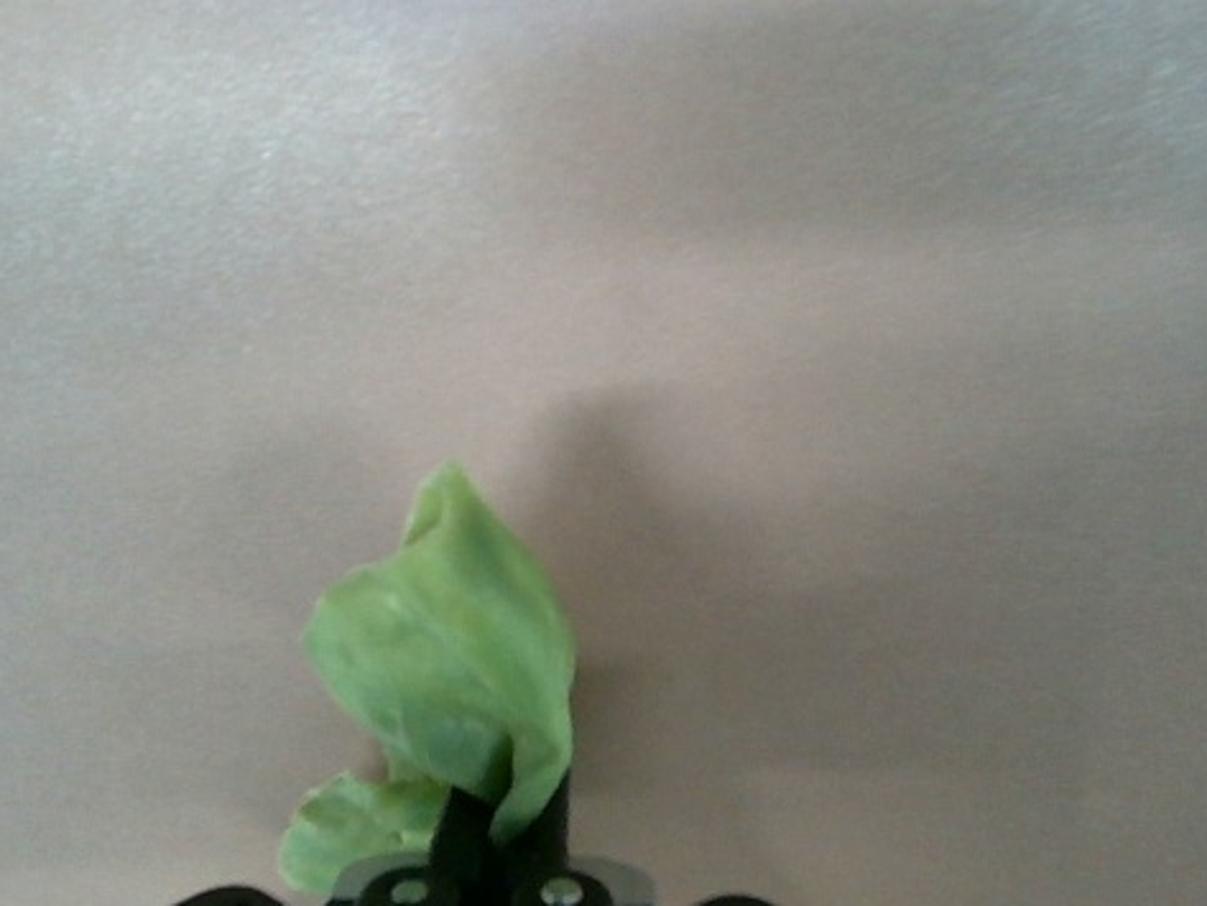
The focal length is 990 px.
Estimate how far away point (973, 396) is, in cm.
15.3
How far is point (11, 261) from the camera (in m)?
0.160
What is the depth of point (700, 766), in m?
0.182
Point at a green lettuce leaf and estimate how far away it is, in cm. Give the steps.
Location: (452, 680)
Endpoints: (318, 671), (569, 701)
Size in pixels = √((569 − 318)² + (701 − 671)²) = 253 px
True size ≈ 3.4 cm
Depth = focal length × true size / size in pixels = 990 × 3.4 / 253 = 13.3 cm
